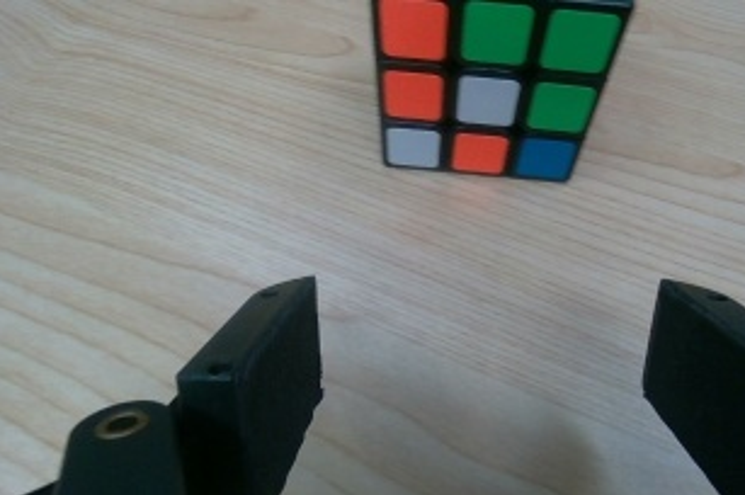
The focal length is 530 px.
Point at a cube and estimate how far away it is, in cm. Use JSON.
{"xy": [498, 83], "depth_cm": 12.7}
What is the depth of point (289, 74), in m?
0.176
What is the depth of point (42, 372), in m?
0.123
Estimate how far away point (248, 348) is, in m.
0.070
